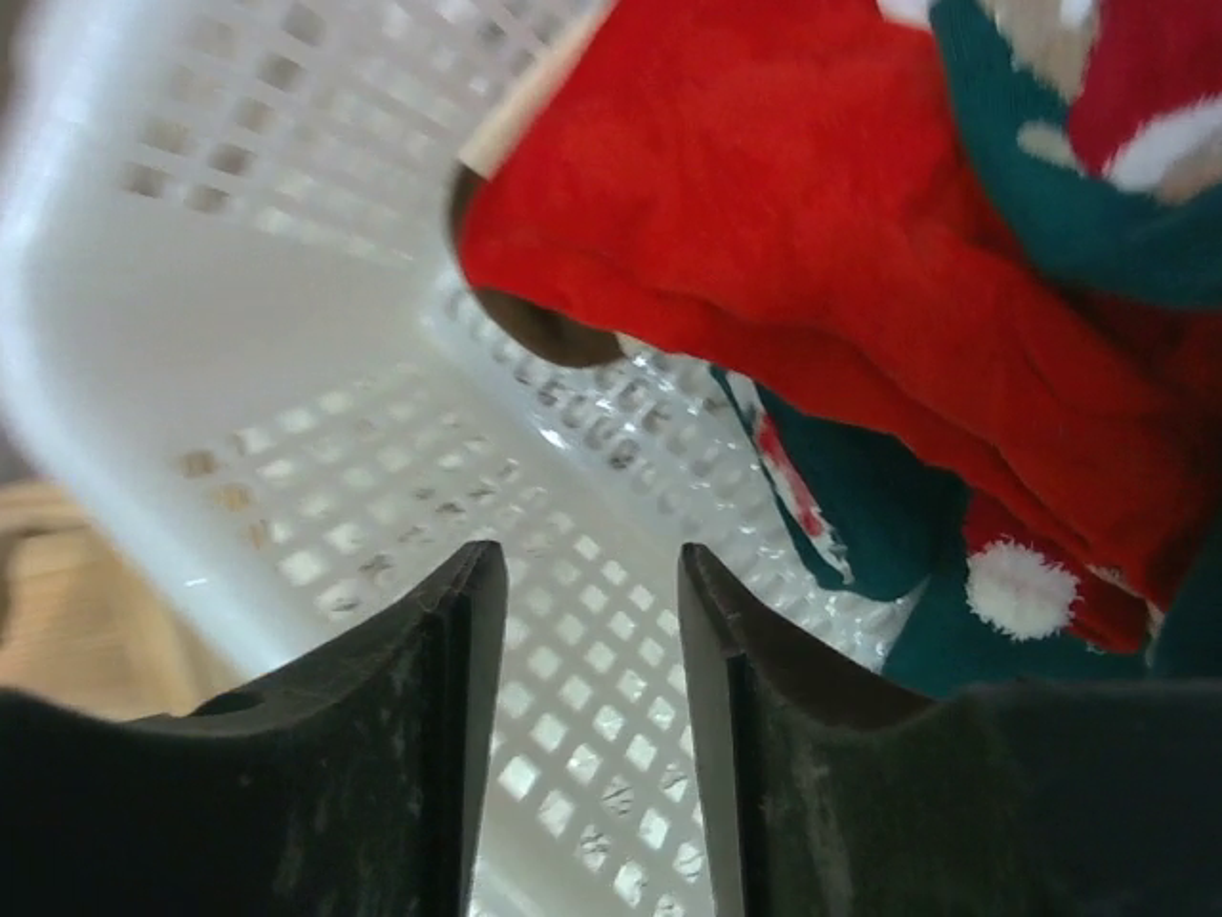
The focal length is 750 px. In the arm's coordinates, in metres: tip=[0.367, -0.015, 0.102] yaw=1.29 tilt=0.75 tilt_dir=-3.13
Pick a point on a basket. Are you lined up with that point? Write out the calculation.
Basket: at (252, 363)
Spot straight below the gripper: (667, 489)
Gap right in the image ≈ -0.086 m
Gap up in the image ≈ 0.040 m
Image right, in the arm's axes = (cos(yaw), sin(yaw)) = (cos(1.29), sin(1.29)) = (0.277, 0.961)
Image up, in the arm's axes = (-sin(yaw), cos(yaw)) = (-0.961, 0.277)
Move = gap right · image right + gap up · image up = -0.086 · (0.277, 0.961) + 0.040 · (-0.961, 0.277) = (-0.062, -0.072) m
New position = tip + move = (0.367, -0.015) + (-0.062, -0.072) = (0.305, -0.087) m
Length of the move = √((-0.062)² + (-0.072)²) = 0.095 m
Lined up (within 0.02 m)? 0.095 ≥ 0.02, so no
